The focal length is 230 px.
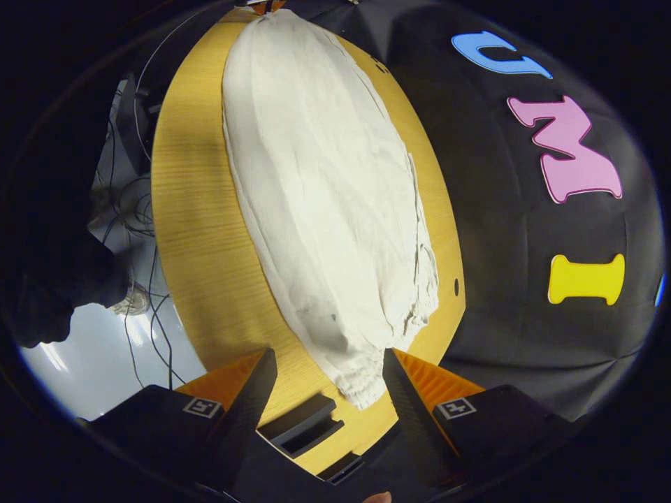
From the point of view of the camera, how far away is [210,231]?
0.122m

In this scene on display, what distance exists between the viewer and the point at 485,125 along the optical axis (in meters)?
0.485

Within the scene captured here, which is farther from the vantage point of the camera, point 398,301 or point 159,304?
point 159,304

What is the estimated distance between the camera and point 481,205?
0.618m

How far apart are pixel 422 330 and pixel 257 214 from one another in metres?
0.360

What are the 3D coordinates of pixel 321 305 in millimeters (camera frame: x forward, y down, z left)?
(165, 47, 11)

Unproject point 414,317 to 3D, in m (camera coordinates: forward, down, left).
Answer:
(0.289, 0.105, -0.111)

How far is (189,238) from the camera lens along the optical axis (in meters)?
0.111

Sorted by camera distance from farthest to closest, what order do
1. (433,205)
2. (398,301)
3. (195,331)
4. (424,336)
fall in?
1. (433,205)
2. (424,336)
3. (398,301)
4. (195,331)

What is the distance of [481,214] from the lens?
627 mm

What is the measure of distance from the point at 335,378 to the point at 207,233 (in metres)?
0.176

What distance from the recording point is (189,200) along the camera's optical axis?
112 millimetres

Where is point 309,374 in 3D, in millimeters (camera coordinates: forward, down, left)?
(163, 118, 21)

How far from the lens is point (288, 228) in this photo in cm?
15.3

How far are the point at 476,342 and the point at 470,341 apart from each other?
2.5cm

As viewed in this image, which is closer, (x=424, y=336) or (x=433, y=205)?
(x=424, y=336)

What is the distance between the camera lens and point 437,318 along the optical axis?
43.5 cm

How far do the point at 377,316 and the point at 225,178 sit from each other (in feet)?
0.662

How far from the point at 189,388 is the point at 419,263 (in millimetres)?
339

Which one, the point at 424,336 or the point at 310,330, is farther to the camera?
the point at 424,336

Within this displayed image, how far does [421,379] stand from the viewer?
0.093m

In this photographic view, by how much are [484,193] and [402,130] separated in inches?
14.59

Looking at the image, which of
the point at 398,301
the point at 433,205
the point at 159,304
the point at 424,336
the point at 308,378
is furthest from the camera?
the point at 159,304
